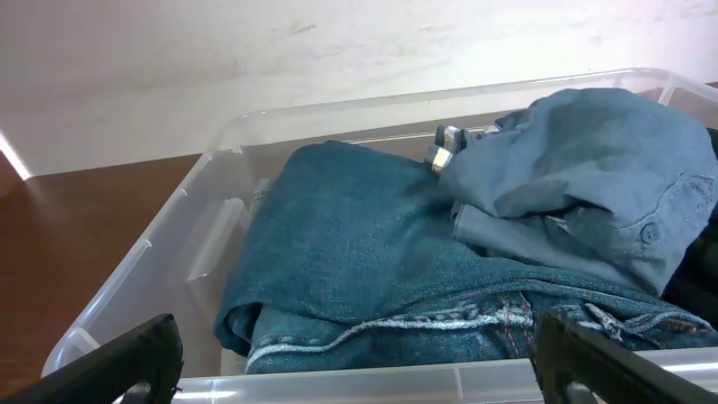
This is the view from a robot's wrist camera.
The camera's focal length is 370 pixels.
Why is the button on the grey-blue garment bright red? The button isn't red; it is a dull grey-blue much like the fabric around it.
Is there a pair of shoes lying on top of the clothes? No, there are no shoes.
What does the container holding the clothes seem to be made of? Clear plastic
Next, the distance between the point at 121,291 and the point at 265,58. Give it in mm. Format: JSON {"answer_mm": 458}
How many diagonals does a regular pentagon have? A regular pentagon has five diagonals.
